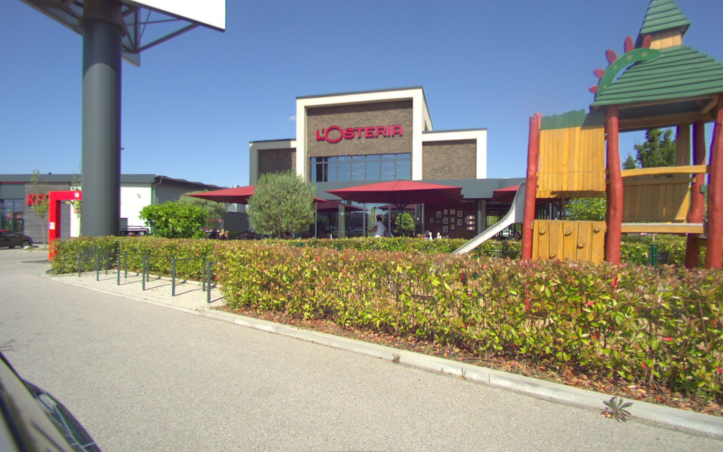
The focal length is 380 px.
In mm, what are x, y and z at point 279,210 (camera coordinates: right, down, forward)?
(-1952, -365, 8921)

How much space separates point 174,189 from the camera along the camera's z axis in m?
33.3

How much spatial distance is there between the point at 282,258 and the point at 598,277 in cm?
405

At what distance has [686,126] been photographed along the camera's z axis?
637 centimetres

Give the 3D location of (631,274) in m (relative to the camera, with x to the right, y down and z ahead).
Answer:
(2.33, 0.41, 3.28)

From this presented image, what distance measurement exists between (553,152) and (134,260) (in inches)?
491

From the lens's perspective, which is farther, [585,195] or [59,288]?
[59,288]

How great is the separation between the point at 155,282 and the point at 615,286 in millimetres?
10789

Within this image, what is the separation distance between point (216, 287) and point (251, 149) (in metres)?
17.3

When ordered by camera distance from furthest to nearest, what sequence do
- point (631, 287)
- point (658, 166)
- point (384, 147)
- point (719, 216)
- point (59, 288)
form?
point (384, 147)
point (59, 288)
point (658, 166)
point (719, 216)
point (631, 287)

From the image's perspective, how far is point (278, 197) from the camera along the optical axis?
9.22m

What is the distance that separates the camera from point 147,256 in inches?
469

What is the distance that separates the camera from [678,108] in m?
6.48

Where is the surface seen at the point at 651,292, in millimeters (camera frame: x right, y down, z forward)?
(2410, 533, 3167)

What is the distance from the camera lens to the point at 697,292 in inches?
116

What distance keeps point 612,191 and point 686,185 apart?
103cm

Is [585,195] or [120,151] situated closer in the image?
[585,195]

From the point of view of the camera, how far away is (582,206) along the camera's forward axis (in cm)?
1006

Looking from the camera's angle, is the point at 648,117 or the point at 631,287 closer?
the point at 631,287

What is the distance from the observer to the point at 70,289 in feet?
30.7

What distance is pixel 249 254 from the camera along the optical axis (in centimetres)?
606

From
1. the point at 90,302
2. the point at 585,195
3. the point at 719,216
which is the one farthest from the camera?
the point at 90,302

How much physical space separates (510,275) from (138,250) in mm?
12449
